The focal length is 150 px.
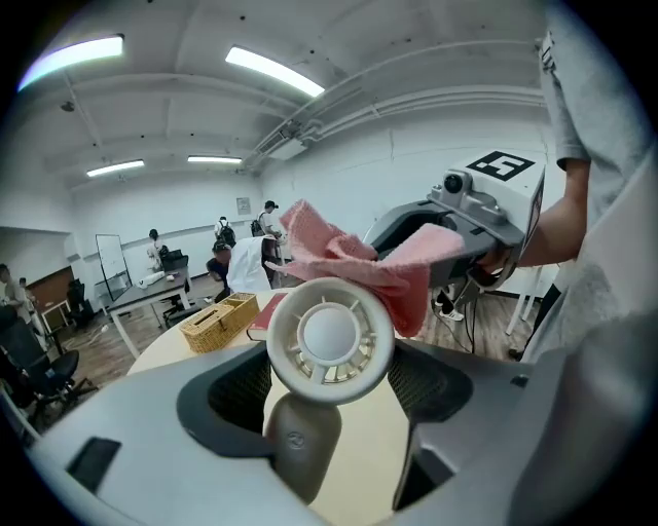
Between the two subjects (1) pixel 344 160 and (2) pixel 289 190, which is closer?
(1) pixel 344 160

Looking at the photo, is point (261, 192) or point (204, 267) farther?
point (261, 192)

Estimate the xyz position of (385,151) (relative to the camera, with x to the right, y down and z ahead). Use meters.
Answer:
(0.968, -1.974, 2.240)

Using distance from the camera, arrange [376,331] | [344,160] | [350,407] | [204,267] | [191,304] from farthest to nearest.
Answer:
[204,267] > [344,160] > [191,304] > [350,407] > [376,331]

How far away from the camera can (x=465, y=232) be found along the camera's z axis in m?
0.09

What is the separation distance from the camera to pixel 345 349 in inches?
2.64

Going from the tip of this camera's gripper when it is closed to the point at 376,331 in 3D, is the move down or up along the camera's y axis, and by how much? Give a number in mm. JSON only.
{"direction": "up", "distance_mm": 22}

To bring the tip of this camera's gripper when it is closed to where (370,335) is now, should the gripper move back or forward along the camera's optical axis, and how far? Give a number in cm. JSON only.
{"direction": "back", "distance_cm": 3.9}

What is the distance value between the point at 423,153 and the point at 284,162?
135.61 inches

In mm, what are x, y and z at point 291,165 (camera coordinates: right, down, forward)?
(-975, -2638, 3627)

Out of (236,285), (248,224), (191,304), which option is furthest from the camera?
(248,224)

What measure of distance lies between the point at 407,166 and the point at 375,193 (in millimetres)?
700

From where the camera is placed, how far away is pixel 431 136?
5.660 ft

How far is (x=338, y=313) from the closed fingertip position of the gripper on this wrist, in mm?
47

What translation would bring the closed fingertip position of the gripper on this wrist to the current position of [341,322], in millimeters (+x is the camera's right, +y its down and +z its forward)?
(-2, -26, -38)

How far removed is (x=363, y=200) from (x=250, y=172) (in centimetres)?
398.2

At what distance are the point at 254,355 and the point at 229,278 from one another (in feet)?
4.09

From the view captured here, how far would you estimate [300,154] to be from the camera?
3.35 m

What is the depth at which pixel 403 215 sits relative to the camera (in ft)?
0.44

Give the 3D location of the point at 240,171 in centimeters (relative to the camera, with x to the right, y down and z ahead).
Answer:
(-275.5, -296.8, 403.2)

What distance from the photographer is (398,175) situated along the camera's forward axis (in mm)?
2234

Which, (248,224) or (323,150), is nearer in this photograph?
(323,150)

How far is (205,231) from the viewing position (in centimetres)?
371.0

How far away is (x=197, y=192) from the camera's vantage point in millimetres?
3298

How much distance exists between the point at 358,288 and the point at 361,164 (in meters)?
3.18

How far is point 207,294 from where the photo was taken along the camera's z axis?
8.907 ft

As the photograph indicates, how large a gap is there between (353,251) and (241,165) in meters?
5.37
